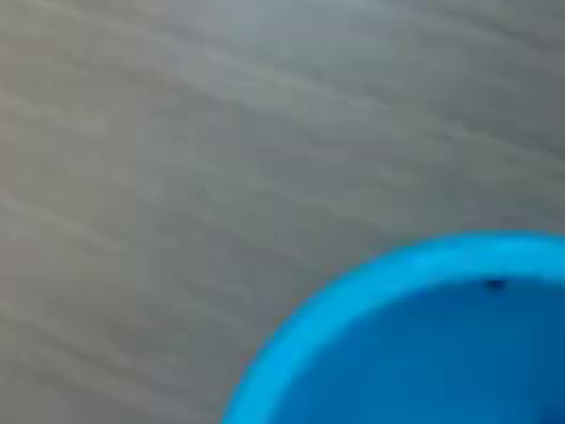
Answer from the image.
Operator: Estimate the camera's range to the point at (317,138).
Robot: 28.6 cm.
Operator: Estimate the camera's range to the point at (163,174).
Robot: 29.2 cm.
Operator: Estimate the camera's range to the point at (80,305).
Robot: 29.7 cm.
